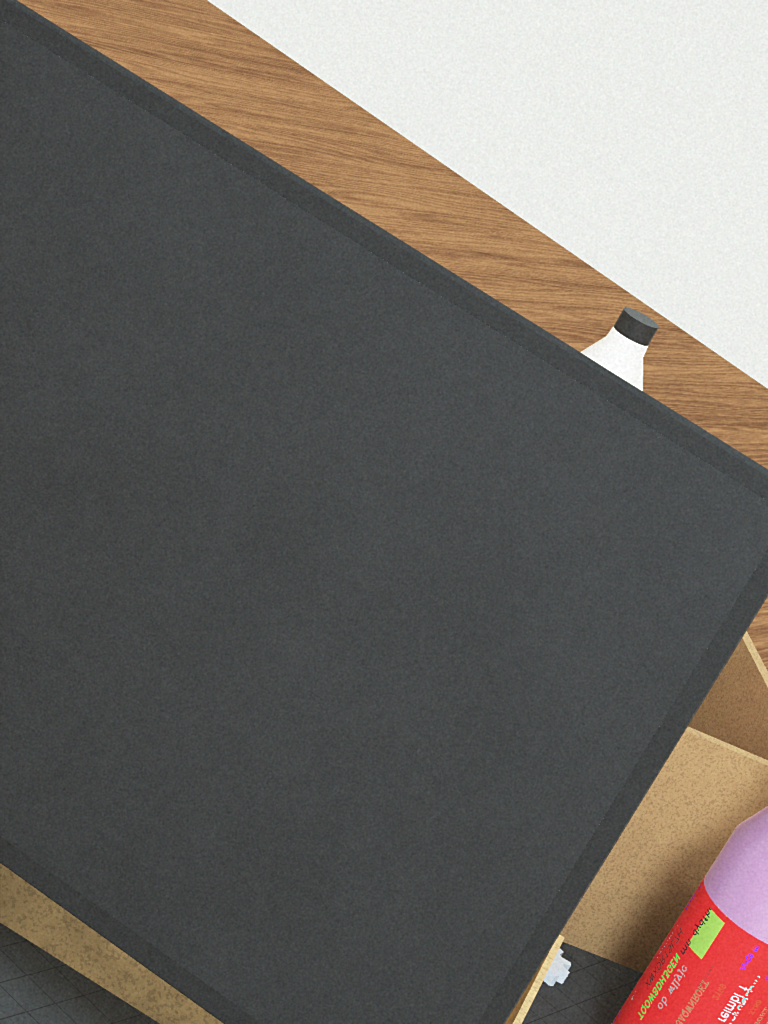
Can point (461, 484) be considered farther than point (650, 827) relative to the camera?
No

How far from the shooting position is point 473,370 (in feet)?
3.44

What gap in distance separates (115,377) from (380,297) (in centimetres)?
12.7

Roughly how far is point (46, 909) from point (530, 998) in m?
0.27

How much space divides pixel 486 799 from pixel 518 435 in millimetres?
154

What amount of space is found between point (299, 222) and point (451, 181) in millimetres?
5816

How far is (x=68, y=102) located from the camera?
3.589 ft

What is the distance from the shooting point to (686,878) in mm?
1686

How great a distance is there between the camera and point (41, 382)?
1.12 metres

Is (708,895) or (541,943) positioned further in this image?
(708,895)

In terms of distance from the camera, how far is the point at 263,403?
1.08 m

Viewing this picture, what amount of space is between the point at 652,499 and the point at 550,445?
0.154 ft

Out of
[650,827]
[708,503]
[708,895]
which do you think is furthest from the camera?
[650,827]

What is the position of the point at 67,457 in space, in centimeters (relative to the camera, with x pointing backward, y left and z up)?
(-112.1, 13.7, 2.4)

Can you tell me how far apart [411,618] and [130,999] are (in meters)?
0.40

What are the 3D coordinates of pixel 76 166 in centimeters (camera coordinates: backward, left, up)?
(-109.7, 13.0, 14.6)

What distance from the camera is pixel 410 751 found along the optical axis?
108.6 centimetres

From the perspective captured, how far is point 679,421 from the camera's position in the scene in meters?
1.02

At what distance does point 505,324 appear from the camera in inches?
41.02

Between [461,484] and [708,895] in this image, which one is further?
[708,895]

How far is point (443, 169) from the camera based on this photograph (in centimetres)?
691.4

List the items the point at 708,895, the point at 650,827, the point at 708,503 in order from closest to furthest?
the point at 708,503
the point at 708,895
the point at 650,827

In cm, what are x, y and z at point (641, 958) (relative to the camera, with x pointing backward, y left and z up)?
(-170.8, -17.0, -29.5)
